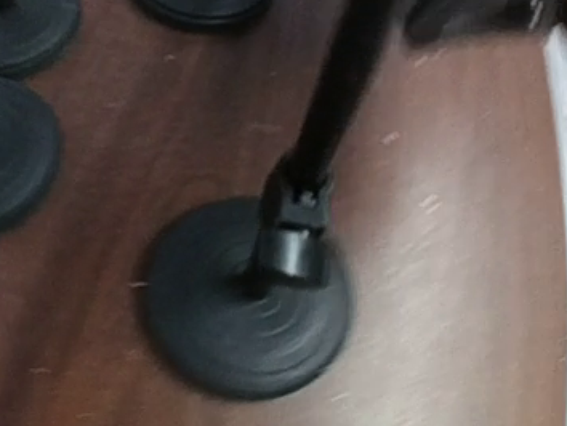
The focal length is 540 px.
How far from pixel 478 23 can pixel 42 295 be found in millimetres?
259

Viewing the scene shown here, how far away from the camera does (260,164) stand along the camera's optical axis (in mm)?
333

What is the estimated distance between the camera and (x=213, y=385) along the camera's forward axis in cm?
25.7

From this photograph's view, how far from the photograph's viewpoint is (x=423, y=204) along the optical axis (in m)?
0.347

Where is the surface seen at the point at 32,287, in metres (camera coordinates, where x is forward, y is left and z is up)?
(0.270, 0.136, -0.041)

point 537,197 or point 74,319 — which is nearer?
point 74,319

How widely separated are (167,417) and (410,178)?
0.214 m

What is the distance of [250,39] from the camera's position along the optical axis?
0.375 metres

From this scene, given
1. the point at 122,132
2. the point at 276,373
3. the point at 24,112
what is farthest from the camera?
the point at 122,132

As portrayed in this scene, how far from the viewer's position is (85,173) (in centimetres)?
30.4

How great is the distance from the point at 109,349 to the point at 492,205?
0.266 m

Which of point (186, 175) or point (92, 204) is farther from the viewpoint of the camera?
point (186, 175)

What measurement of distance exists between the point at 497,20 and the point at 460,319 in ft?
0.590

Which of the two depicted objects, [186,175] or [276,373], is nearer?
[276,373]

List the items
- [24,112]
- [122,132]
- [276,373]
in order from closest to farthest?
[276,373] → [24,112] → [122,132]

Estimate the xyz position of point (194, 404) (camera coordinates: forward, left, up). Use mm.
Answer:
(264, 45, -99)

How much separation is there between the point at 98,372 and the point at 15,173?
0.119 m

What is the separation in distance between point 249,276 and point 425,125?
0.186 m

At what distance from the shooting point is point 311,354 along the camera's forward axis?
27.3cm

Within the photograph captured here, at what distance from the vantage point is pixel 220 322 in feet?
0.885

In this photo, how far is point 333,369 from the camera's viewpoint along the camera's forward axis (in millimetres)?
288

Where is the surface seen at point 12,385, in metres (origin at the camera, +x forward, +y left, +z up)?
(0.246, 0.140, -0.090)

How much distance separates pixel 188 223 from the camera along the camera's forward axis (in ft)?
0.950
